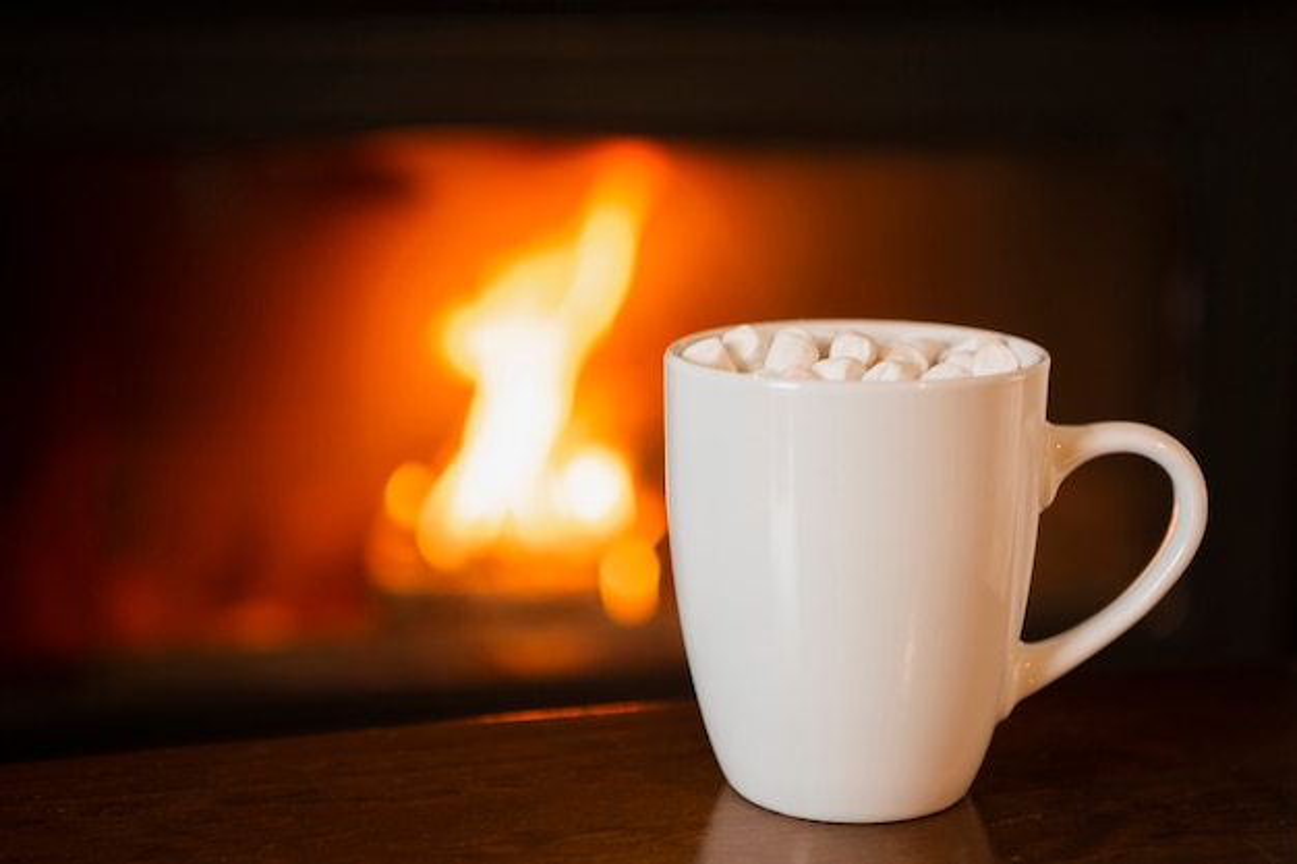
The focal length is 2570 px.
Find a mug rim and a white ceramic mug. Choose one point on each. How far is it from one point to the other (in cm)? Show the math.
Mug rim: pixel (865, 326), depth ≈ 59.6 cm
White ceramic mug: pixel (877, 570), depth ≈ 54.2 cm
Offset in the image plane ≈ 5.4 cm
Depth offset = 59.6 - 54.2 = 5.4 cm
Distance = √(offset in the image plane² + depth offset²) = √(5.4² + 5.4²) = 7.6 cm
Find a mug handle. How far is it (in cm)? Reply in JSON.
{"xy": [1155, 570], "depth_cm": 57.6}
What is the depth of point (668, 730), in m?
0.616
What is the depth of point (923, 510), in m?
0.540
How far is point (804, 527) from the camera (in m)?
0.540
